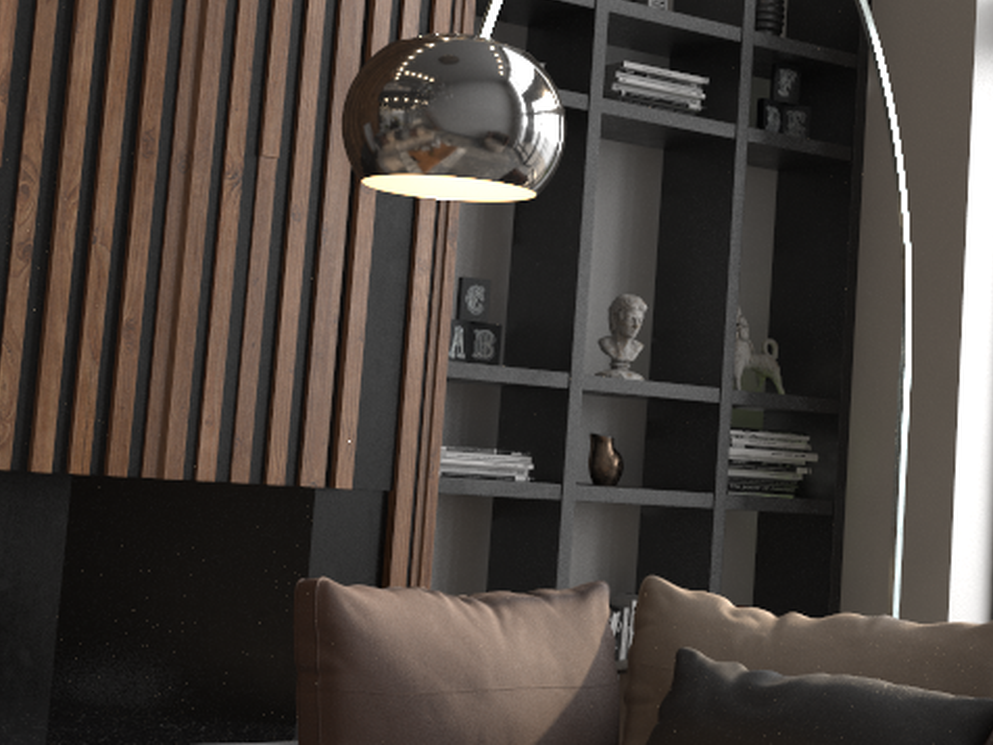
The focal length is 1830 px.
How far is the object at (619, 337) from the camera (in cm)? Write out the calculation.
Endpoints: (623, 294), (620, 379)
True size ~ 23.8 cm
Apparent size = sqrt((623 - 620)**2 + (379 - 294)**2) = 85 px
Distance = focal length * true size / apparent size = 1830 * 23.8 / 85 = 512.4 cm
